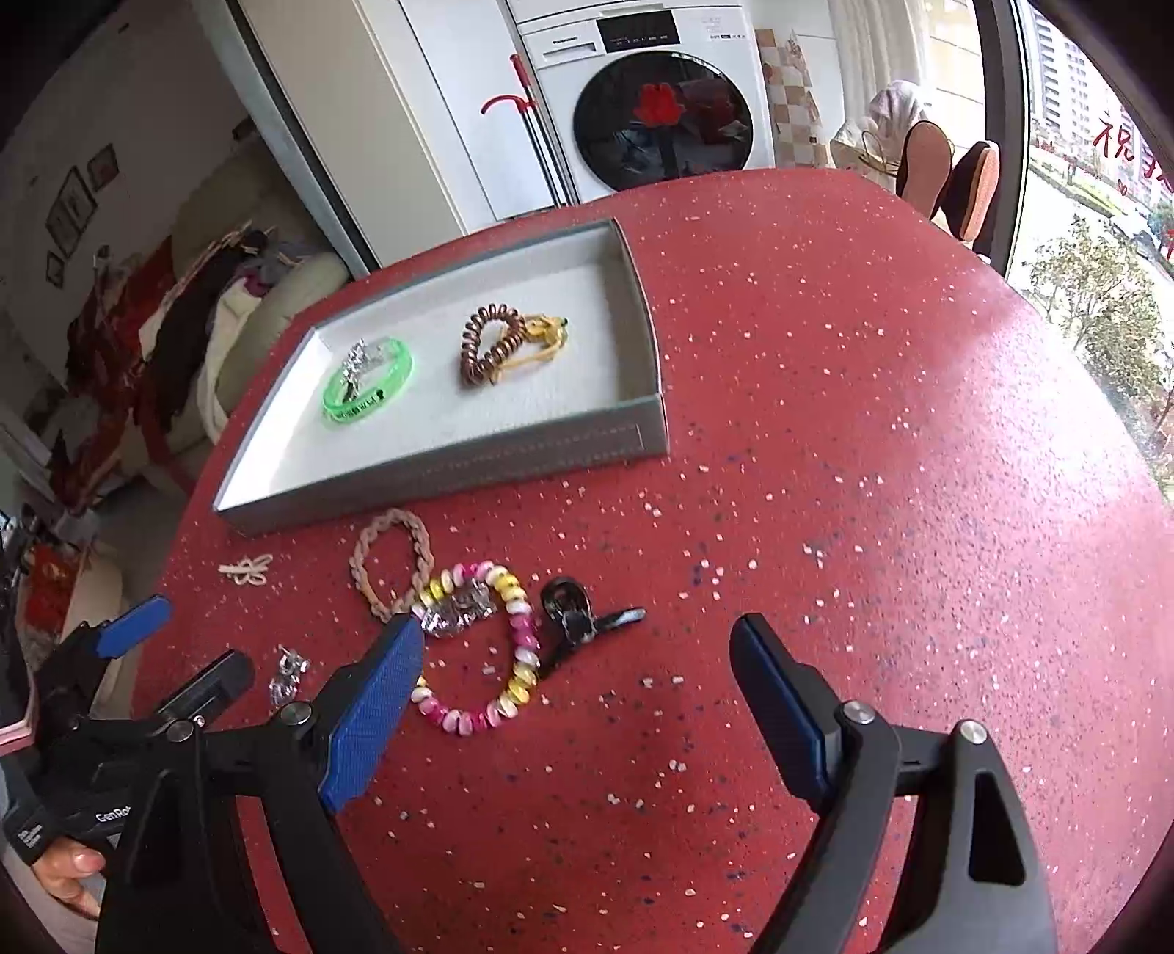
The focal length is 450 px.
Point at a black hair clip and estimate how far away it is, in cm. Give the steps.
Pixel: (564, 597)
Endpoints: (555, 577), (592, 640)
Apparent span = sqrt((592 - 555)^2 + (640 - 577)^2) = 73 px
Real span ≈ 2.5 cm
Distance = focal length * real span / apparent span = 450 * 2.5 / 73 = 15.4 cm
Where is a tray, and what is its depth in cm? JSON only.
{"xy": [540, 428], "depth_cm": 18.1}
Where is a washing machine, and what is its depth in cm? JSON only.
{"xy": [629, 127], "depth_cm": 89.6}
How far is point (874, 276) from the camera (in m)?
0.234
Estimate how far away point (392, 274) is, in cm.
45.5
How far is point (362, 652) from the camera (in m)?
0.185
